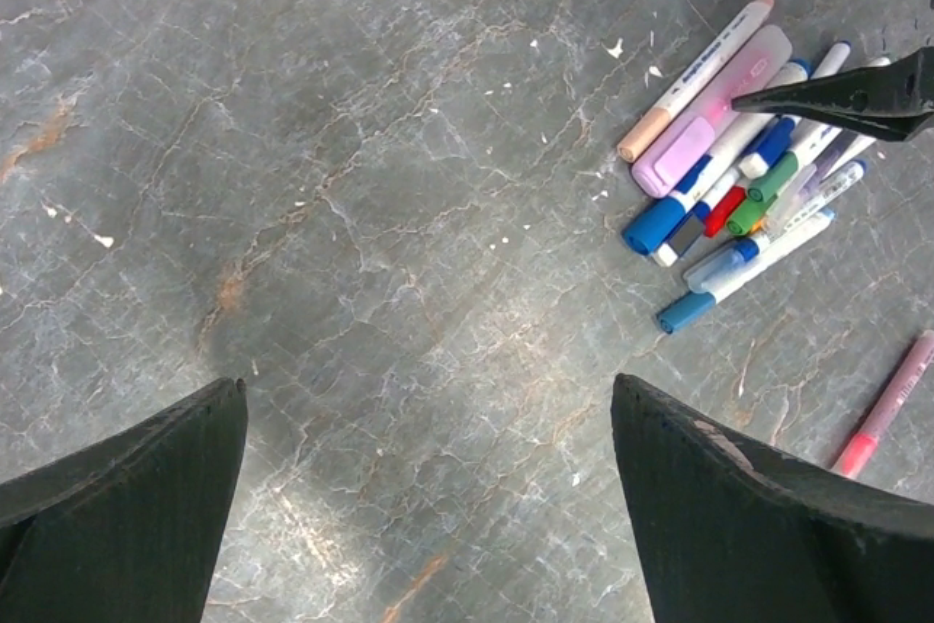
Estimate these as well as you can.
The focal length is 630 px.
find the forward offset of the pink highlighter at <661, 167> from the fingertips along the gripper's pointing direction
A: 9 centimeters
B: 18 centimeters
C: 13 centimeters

B

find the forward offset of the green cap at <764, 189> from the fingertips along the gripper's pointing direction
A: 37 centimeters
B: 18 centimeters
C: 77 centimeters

B

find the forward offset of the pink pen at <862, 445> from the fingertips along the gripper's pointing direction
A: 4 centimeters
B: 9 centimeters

B

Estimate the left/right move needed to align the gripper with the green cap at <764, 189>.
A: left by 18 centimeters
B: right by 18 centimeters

B

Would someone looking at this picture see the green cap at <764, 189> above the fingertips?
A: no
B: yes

B

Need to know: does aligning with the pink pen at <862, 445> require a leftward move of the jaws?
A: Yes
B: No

B

